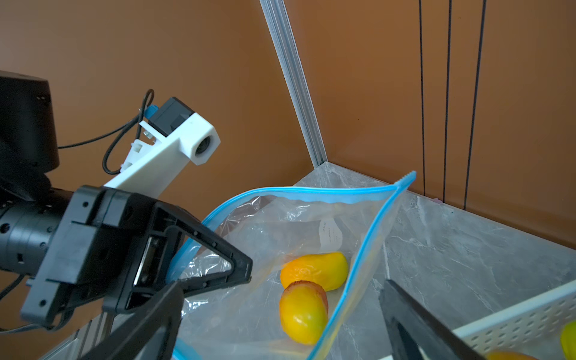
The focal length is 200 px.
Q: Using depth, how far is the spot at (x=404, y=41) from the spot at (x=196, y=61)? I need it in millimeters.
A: 436 millimeters.
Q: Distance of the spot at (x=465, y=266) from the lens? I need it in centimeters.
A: 30.5 centimeters.
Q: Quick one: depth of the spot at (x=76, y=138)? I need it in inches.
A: 16.4 inches.
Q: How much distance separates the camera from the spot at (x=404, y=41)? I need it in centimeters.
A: 33.4 centimeters.
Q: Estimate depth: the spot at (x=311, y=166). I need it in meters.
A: 0.741 meters.
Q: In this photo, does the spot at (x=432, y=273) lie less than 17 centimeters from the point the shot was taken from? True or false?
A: False.
